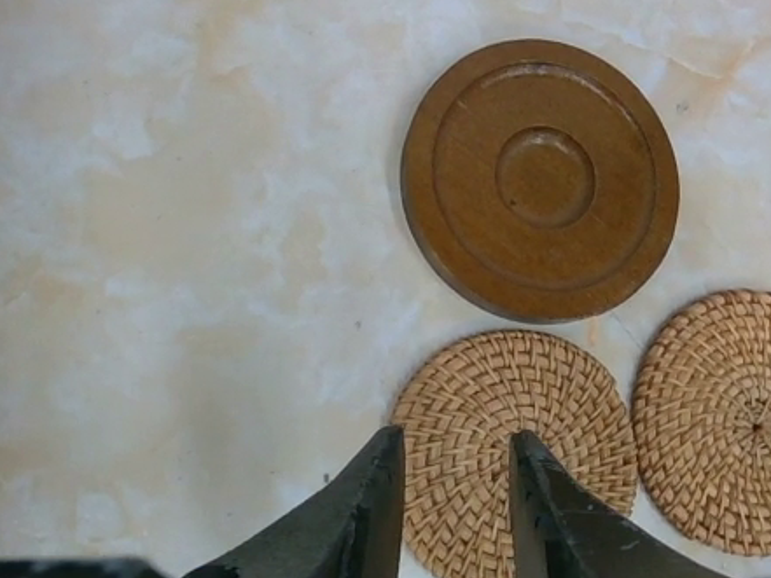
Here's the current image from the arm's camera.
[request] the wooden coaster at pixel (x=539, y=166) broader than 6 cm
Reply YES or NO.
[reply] YES
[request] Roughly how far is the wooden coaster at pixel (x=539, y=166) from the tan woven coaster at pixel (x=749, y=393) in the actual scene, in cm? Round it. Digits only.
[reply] 12
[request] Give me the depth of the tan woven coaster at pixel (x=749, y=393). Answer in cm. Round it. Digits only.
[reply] 27
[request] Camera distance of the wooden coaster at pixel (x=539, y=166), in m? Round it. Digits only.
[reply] 0.26
